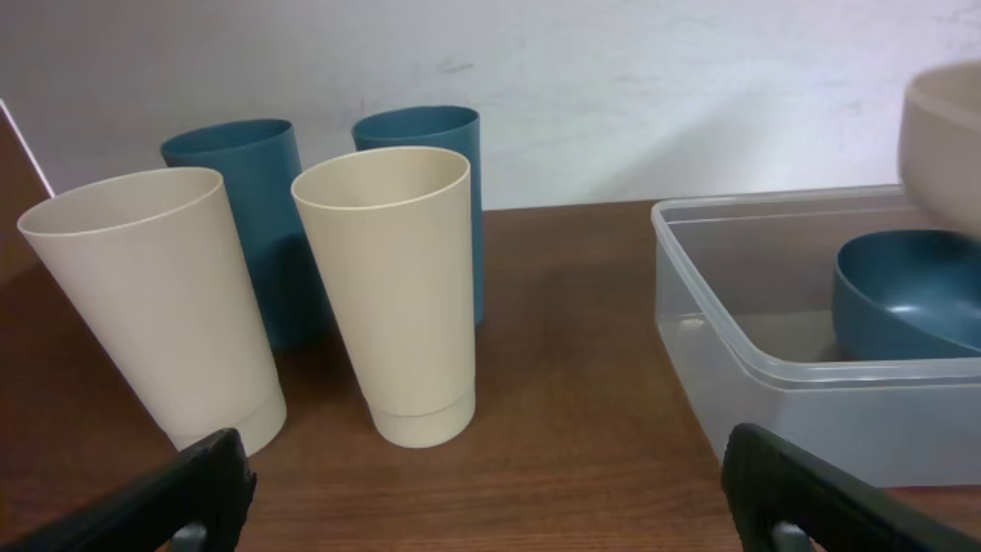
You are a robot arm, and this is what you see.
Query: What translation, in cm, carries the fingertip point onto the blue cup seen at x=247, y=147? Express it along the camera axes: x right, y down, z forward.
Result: [-15.9, -11.8, 22.9]
